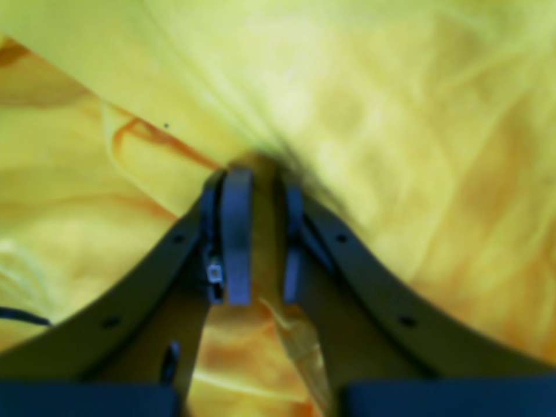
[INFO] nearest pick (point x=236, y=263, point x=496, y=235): point x=236, y=263
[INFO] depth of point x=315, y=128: 109 mm
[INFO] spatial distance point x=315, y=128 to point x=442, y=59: 48 mm
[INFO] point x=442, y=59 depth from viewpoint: 108 mm
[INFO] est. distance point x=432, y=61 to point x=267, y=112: 58 mm
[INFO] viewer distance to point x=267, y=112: 108 mm
